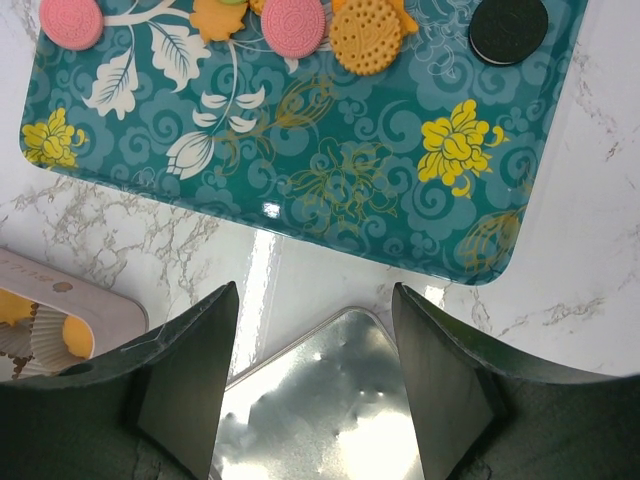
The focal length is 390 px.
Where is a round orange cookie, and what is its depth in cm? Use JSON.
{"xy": [365, 35], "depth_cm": 25.1}
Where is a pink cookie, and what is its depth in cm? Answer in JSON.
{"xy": [72, 24], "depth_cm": 29.7}
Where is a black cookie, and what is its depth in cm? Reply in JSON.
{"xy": [507, 29], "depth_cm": 24.5}
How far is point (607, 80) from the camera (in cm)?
24.9
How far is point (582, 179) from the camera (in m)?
0.253
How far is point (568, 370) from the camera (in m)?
0.071
